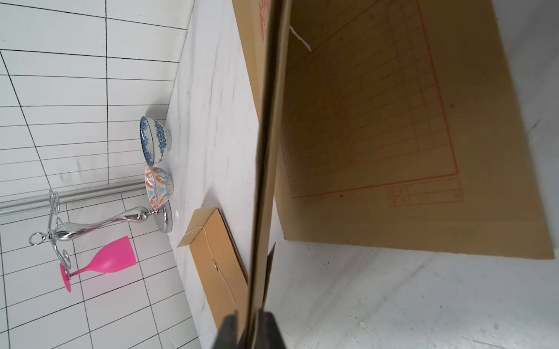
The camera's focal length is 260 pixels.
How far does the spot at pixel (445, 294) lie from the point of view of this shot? 21.5 cm, roughly.
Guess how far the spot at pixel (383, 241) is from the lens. Somewhere near 24.5 cm.
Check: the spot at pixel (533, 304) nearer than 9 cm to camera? Nope.
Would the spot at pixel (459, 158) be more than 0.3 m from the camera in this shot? Nope.
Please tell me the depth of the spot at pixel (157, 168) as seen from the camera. Looks like 67.3 cm.
